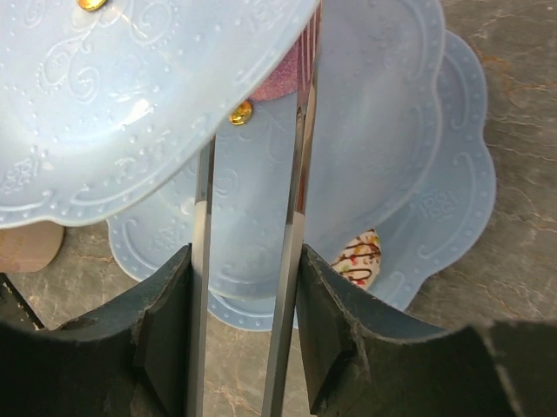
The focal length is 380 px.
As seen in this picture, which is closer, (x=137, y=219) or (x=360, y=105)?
(x=360, y=105)

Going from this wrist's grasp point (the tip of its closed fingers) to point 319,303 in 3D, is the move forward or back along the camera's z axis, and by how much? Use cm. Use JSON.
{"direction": "back", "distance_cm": 6.0}

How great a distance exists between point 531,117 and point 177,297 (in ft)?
0.843

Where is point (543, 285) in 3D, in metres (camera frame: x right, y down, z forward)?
(0.157, 0.046, 0.234)

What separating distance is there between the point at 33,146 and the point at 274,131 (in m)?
0.112

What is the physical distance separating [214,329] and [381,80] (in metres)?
0.227

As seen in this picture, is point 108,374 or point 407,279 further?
point 407,279

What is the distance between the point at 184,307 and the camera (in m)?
0.087

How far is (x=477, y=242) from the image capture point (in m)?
0.249

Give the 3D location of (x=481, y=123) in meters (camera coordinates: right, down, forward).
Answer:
(0.125, -0.052, 0.241)

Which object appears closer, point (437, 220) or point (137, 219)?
point (137, 219)

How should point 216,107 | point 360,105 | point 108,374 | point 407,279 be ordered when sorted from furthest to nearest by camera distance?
point 407,279, point 360,105, point 216,107, point 108,374

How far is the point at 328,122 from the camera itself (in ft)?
0.573

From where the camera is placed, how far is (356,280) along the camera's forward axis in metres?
0.237

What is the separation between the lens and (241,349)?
0.292 m

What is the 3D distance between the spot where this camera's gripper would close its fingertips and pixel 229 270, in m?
0.030

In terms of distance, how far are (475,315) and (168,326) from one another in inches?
9.01

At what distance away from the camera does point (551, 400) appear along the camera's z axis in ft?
0.106

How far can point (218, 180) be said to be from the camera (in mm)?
194

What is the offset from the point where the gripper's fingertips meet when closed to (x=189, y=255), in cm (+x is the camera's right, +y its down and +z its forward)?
(-1.7, -0.1, -2.4)

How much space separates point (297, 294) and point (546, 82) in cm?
24.2

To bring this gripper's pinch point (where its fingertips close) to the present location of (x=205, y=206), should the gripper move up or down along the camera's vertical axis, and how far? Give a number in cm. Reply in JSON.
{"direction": "up", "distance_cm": 1.8}

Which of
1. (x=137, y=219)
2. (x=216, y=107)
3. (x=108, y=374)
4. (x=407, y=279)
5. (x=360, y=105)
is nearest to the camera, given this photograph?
(x=108, y=374)

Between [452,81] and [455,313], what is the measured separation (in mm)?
149

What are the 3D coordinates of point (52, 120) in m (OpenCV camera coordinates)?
(-0.072, -0.028, 0.114)

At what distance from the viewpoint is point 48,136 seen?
113mm

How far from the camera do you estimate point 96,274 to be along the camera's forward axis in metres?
0.355
